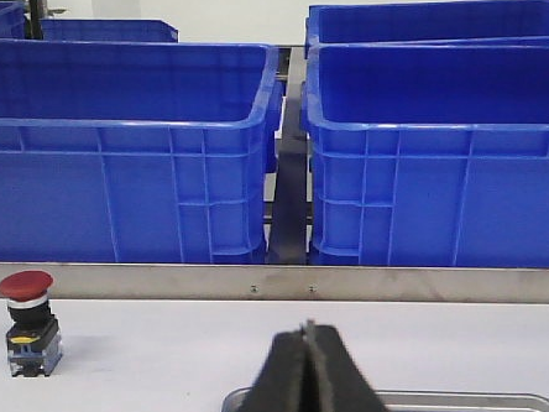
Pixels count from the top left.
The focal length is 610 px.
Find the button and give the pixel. (29, 322)
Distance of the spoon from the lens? This photo doesn't show any spoon.
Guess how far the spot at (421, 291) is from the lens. 58.3 centimeters
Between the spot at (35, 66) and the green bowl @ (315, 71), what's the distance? I can't find the green bowl in this picture.
